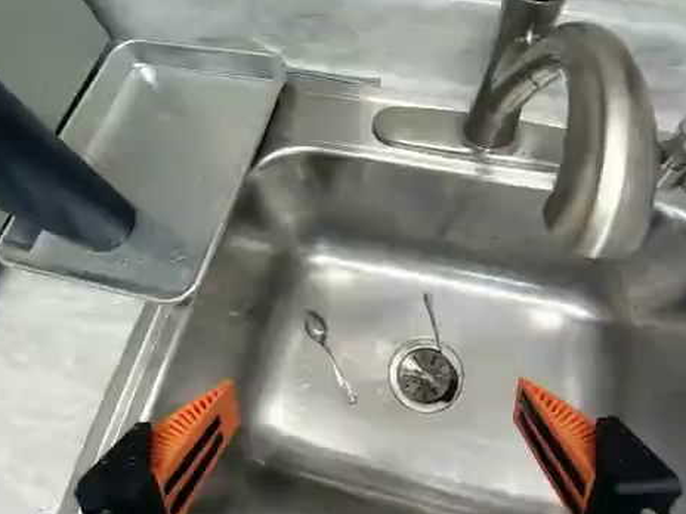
Input: Are the camera and the tray seen at (x=189, y=111) separated by more than 0.3 m? Return JSON.
Output: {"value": true}
Input: The surface at (x=24, y=353) is how far from the camera, in m? Round it. Return JSON.
Output: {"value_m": 0.37}
Input: camera to the surface at (x=463, y=120) distance pls
(Unit: m) Round it. Return JSON.
Output: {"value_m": 0.42}
Input: Need the farther of the surface at (x=516, y=48) and the surface at (x=362, y=115) from the camera. Return JSON.
Output: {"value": "surface at (x=362, y=115)"}
Input: Depth to the surface at (x=231, y=96), please. (Unit: m) Round it. Return JSON.
Output: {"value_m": 0.48}
Input: Where along the depth axis is the surface at (x=391, y=361), counting from the camera, in m? Round it. Return JSON.
Output: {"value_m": 0.52}
Input: How far back from the lens is the surface at (x=161, y=34), in m? Round it. Return JSON.
Output: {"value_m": 0.52}
